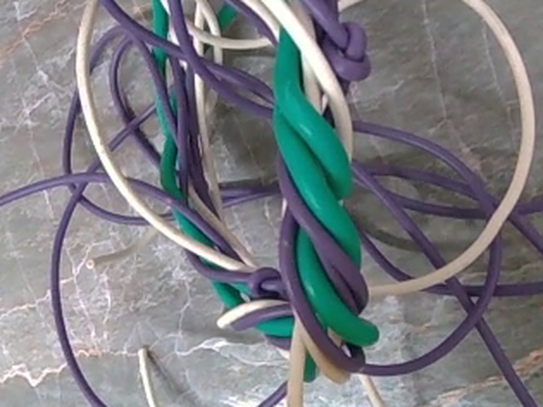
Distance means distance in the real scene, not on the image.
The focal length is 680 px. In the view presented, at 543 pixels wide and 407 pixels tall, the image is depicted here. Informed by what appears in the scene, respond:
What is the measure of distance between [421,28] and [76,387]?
123 millimetres

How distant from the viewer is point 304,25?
8.6cm

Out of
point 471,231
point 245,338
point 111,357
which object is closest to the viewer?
point 471,231

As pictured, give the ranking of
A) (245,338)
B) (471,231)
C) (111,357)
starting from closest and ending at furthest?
(471,231) < (245,338) < (111,357)

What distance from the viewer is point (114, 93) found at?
16.0cm

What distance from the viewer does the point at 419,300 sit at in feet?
0.420

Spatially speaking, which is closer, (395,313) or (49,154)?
(395,313)

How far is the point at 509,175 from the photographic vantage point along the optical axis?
0.118 metres

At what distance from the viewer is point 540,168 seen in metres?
0.115

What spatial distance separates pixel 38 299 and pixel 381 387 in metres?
0.096

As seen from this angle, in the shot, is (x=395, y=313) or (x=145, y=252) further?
(x=145, y=252)

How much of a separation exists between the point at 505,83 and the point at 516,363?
0.050m

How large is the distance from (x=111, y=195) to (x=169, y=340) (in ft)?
0.123

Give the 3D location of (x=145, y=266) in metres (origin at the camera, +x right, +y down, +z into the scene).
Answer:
(-0.030, 0.015, 0.161)

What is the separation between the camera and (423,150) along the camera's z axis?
12.6 cm

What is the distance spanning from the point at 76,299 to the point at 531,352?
0.361 ft

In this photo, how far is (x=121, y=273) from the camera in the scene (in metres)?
0.165

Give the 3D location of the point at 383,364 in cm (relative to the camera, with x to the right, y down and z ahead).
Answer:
(2.2, 3.2, 13.3)

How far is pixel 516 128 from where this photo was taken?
11.7 centimetres

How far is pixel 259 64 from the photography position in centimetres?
14.1

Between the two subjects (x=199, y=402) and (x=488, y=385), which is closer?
(x=488, y=385)

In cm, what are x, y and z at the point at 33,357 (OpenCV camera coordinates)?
(-6.3, 4.1, 18.2)

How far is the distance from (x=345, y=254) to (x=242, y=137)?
6.5cm
